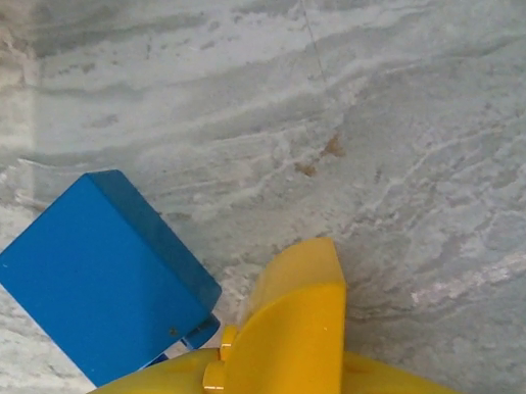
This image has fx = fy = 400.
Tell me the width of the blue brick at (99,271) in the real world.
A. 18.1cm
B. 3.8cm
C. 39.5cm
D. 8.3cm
B

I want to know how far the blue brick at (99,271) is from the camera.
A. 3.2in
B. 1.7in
A

